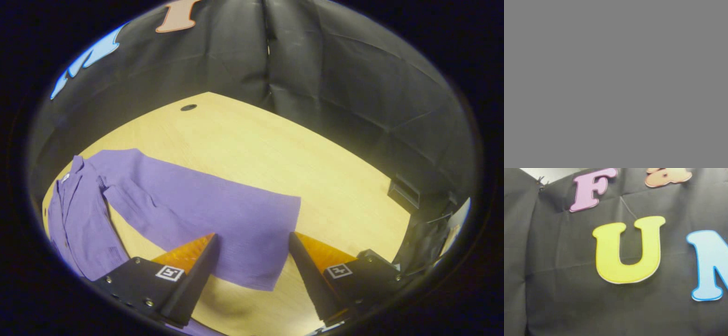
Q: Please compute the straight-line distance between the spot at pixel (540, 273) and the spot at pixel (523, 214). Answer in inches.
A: 22.1
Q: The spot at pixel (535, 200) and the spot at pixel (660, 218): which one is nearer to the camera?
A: spot at pixel (660, 218)
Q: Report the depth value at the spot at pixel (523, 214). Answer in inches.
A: 46.8
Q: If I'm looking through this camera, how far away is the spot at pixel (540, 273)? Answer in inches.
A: 39.8
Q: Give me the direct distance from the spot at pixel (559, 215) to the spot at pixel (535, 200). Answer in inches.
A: 16.3
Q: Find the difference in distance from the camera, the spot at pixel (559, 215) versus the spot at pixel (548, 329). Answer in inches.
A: 11.2
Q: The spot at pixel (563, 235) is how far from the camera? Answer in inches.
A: 41.3
